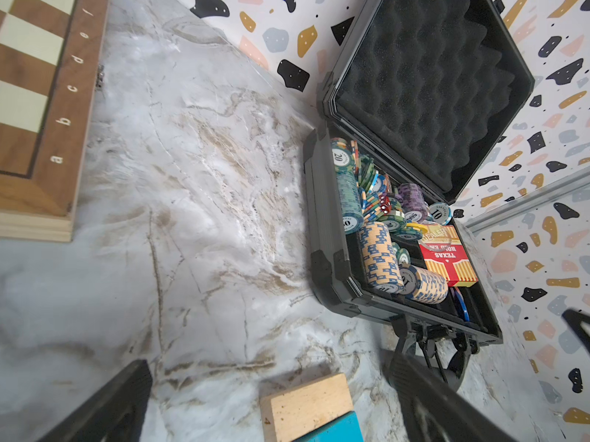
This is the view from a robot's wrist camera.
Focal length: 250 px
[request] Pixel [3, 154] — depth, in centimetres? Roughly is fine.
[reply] 11 centimetres
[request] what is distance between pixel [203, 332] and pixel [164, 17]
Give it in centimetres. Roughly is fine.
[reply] 32 centimetres
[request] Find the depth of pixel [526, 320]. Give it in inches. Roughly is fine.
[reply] 25 inches
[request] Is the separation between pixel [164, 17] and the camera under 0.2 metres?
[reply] No
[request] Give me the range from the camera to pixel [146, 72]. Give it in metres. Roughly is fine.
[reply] 0.22 metres
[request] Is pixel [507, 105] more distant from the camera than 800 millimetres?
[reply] No
